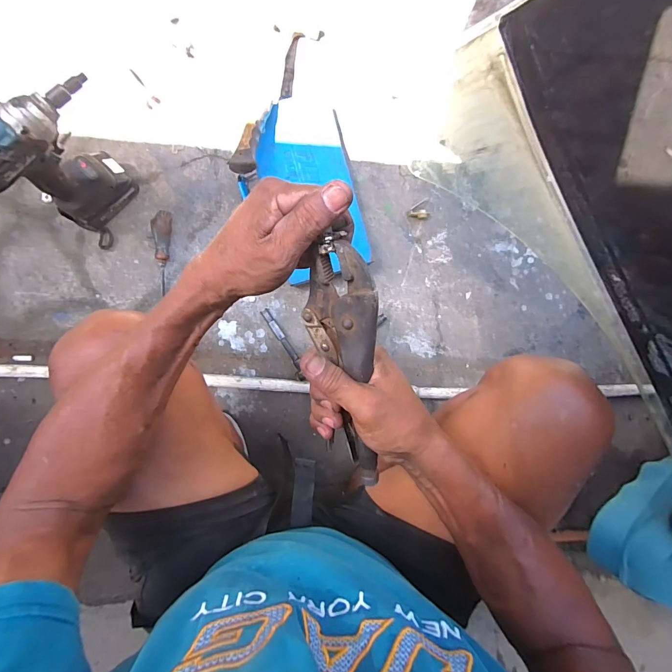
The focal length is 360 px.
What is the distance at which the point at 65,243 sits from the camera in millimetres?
588

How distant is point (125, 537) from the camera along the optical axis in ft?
1.254

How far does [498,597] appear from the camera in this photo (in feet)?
1.089

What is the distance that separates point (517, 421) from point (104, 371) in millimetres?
349

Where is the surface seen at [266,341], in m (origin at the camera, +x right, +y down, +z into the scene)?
(-0.130, 0.006, 0.656)

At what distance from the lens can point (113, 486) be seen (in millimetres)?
297

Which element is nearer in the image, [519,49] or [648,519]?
[519,49]

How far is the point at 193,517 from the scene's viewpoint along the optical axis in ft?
1.280

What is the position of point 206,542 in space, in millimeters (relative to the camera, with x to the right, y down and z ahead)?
(-137, 214, 391)

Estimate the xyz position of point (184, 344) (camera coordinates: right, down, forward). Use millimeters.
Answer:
(-123, 5, 287)

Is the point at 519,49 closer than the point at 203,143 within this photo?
Yes

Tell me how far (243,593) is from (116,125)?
71.0 cm

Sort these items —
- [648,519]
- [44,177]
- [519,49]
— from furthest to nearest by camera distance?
[648,519], [44,177], [519,49]

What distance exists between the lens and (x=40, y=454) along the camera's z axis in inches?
10.59

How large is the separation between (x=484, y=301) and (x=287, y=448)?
0.451 meters

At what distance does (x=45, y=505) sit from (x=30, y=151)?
382 mm

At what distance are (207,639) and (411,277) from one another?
575 millimetres

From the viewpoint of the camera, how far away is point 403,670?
23.0cm

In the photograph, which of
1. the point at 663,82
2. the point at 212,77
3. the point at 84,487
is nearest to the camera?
the point at 84,487

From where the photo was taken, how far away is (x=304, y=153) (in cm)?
58.6

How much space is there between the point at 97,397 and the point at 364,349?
20.6 cm

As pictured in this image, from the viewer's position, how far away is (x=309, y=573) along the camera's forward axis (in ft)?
1.058

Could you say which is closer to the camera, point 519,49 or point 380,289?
point 519,49
